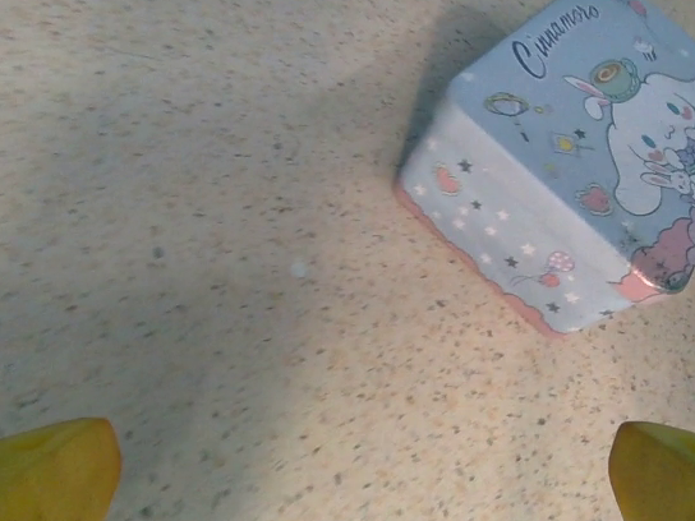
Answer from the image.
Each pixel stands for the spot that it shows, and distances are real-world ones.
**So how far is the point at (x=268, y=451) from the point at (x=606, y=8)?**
0.282 metres.

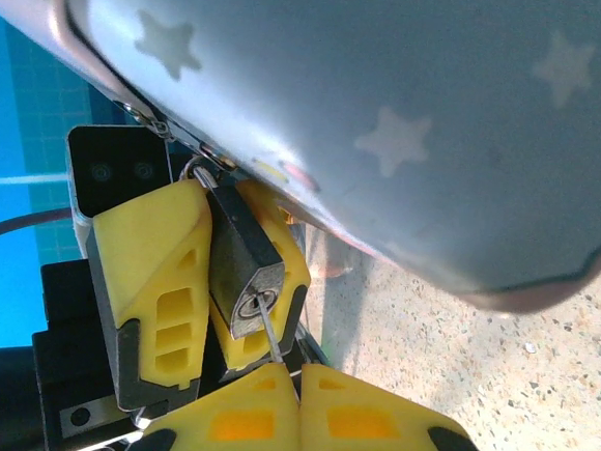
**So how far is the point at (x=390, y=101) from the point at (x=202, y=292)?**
0.077 metres.

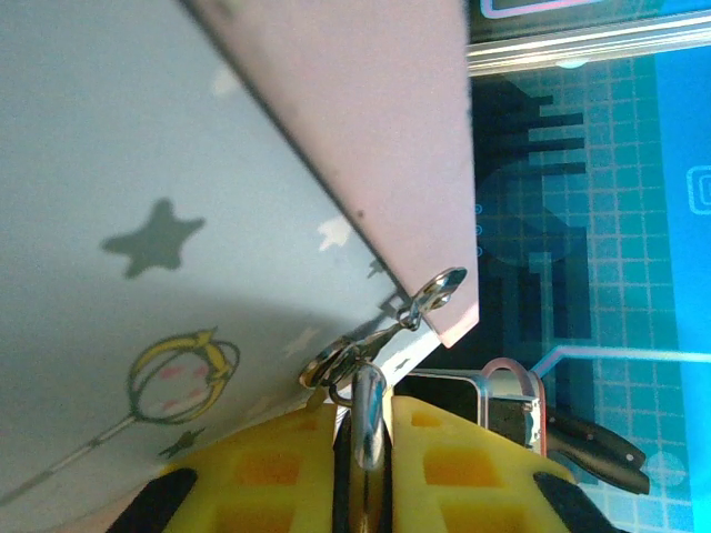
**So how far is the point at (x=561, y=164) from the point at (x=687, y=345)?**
0.322 metres.

